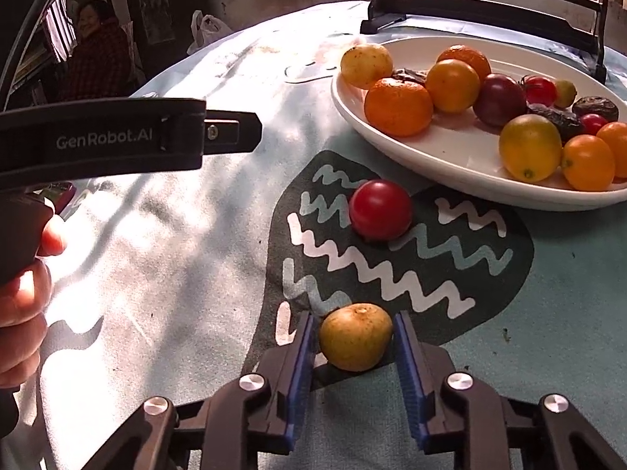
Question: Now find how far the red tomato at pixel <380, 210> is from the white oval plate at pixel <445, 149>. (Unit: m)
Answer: About 0.078 m, straight-line.

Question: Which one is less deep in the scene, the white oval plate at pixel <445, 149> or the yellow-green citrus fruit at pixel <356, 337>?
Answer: The yellow-green citrus fruit is nearer.

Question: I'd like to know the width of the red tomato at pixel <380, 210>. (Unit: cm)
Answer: Just about 3.1 cm.

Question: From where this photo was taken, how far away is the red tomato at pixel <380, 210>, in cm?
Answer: That's 15.1 cm.

